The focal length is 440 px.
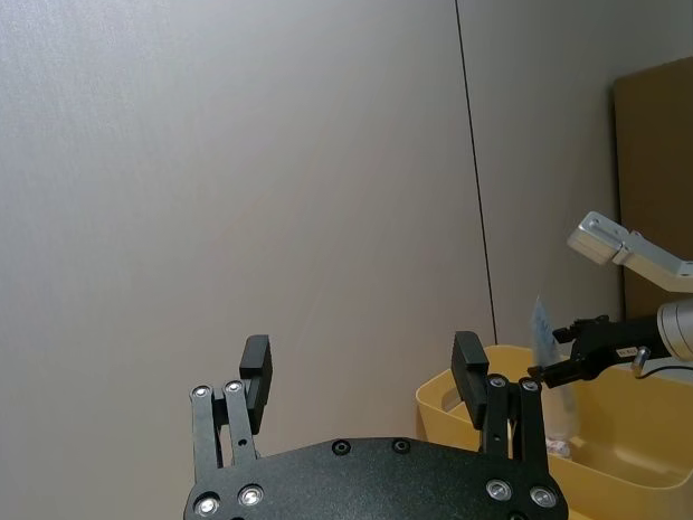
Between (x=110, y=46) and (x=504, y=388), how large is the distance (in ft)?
1.271

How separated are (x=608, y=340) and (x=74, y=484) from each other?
1.669 ft

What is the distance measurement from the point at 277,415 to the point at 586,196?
0.724 m

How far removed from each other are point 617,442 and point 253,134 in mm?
581

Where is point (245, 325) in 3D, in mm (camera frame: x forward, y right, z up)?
(436, -100, -65)

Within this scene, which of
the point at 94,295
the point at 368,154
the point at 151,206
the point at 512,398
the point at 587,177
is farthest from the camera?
the point at 587,177

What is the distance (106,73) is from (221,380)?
0.286m

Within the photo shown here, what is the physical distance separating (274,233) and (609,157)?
0.790 meters

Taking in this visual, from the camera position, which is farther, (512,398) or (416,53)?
(416,53)

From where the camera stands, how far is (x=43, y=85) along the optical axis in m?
0.330

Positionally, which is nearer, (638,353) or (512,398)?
(512,398)

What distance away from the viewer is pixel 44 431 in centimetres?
33.7

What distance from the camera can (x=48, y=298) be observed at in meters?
0.336

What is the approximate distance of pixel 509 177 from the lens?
27.25 inches

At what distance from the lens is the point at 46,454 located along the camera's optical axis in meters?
0.338

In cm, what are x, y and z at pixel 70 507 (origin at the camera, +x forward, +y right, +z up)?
(34.9, -22.2, -19.9)

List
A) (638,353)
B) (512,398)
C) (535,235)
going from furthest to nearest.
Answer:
(535,235) → (638,353) → (512,398)

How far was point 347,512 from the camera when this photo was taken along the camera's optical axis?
112 mm

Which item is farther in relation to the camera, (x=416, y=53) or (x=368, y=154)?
(x=416, y=53)

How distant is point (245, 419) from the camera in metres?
0.147

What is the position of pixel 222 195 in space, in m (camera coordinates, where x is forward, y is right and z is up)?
(0.417, -0.117, 0.061)

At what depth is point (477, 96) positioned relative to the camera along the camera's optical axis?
2.083 feet

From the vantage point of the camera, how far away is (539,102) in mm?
733
